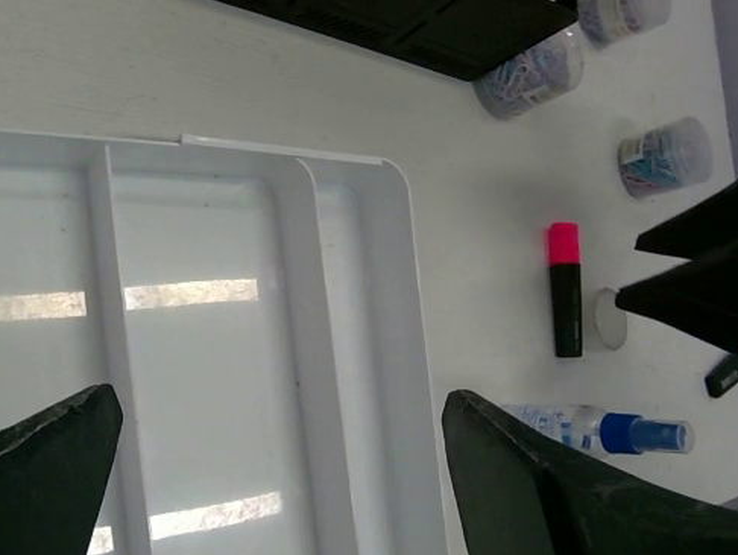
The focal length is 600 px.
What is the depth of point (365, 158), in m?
0.320
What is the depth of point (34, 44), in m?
0.274
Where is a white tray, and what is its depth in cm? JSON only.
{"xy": [228, 282], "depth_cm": 31.3}
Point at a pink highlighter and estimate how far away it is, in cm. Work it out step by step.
Position in the image: (562, 233)
Edge pixels: (562, 222), (568, 356)
Size in the image = sqrt((568 - 562)**2 + (356 - 222)**2) = 134 px
Real size ~ 10.4 cm
Depth = focal length * real size / size in the image = 600 * 10.4 / 134 = 46.6 cm
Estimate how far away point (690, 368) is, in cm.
57.5
